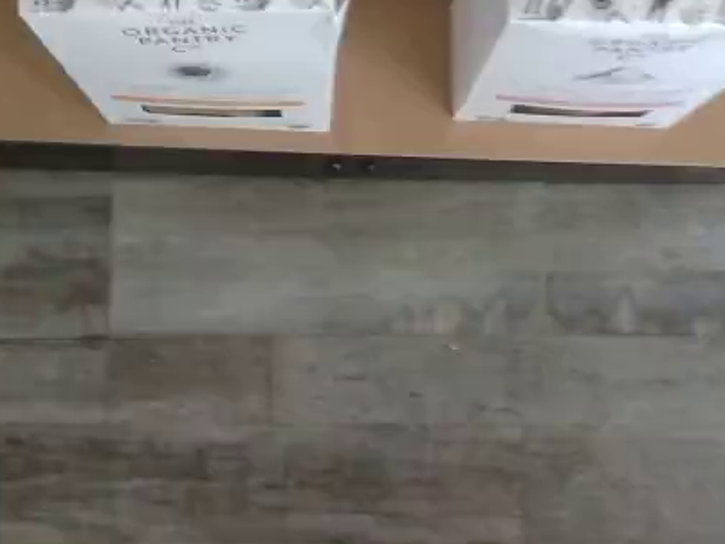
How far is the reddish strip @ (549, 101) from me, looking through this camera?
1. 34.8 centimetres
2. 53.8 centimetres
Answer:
2
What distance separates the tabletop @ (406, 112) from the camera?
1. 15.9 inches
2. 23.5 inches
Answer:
2
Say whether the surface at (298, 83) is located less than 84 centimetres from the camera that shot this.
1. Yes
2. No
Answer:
1
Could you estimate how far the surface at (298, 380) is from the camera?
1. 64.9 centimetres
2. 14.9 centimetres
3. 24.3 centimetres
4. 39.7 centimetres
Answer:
1
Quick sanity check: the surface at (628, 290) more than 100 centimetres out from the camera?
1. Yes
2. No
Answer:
2
